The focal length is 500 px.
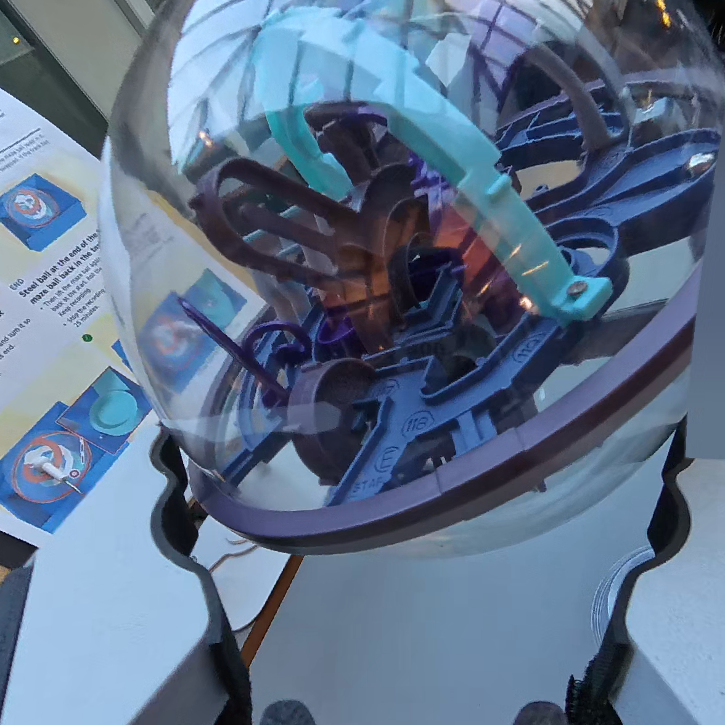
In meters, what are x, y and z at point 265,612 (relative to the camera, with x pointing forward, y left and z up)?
(0.443, 0.088, -0.237)

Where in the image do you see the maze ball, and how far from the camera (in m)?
(410, 211), 0.101 m

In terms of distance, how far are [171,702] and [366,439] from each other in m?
0.052

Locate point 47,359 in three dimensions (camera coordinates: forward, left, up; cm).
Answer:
(40.3, 22.5, -0.6)

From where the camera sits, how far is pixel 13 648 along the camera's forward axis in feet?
0.227

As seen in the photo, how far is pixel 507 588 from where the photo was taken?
332mm

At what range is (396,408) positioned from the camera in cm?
9.5

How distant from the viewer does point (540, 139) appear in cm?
9.8

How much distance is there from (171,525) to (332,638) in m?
0.346

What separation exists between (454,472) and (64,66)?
211.23 inches

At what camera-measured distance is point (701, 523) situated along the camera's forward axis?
0.077 meters

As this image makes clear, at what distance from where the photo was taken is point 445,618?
0.339 m

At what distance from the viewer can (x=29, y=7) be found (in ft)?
14.485

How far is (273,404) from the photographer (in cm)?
10.5
